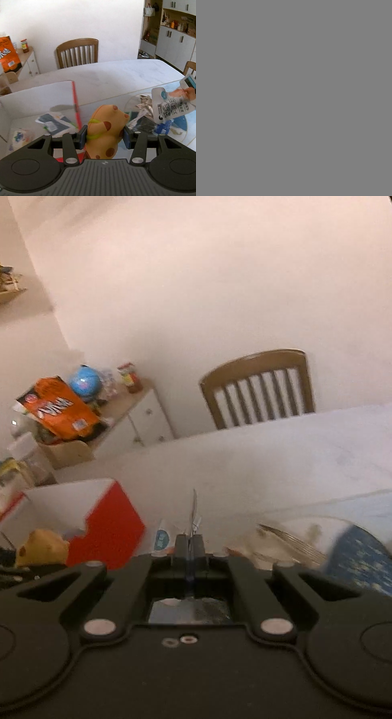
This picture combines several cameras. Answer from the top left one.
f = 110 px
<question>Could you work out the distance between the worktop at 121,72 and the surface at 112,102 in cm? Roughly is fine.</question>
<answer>It comes to 22 cm.</answer>
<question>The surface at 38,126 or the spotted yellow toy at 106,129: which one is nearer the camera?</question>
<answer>Should be the spotted yellow toy at 106,129.</answer>
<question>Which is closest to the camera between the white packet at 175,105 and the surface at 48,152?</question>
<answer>The surface at 48,152 is nearer.</answer>
